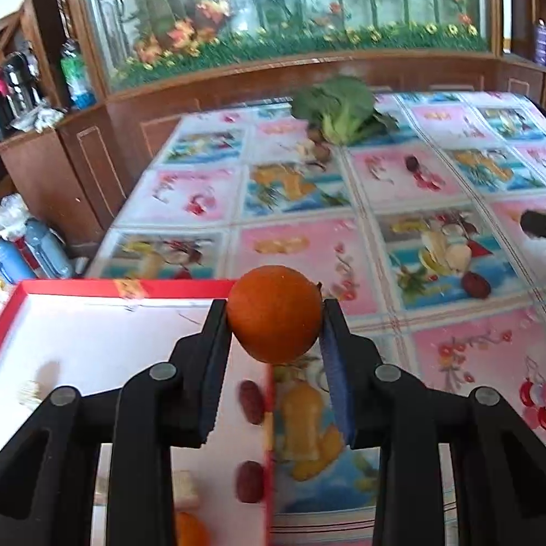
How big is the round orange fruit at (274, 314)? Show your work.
Actual span ≈ 3.2 cm
Endpoints: (274, 265), (274, 363)
Apparent span = 363 - 265 = 98 px
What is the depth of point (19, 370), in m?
0.215
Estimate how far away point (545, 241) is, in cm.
27.4
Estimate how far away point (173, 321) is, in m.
0.263
